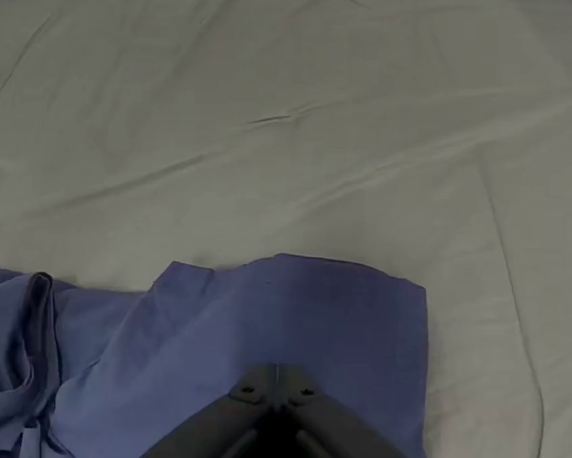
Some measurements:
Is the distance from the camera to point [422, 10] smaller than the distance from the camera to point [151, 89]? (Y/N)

N

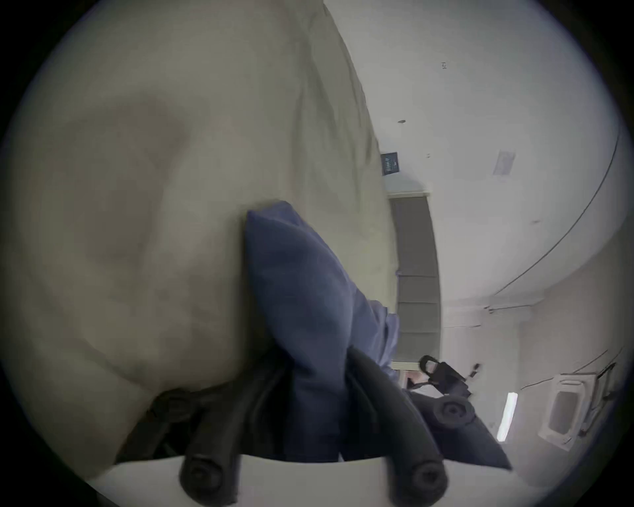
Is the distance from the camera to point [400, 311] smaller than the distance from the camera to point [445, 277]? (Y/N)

Y

